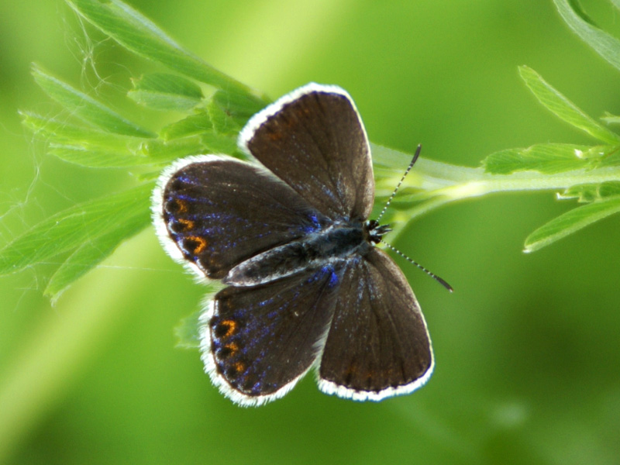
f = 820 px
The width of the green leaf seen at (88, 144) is 0.3 cm.
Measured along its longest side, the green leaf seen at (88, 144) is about 1.2 cm.
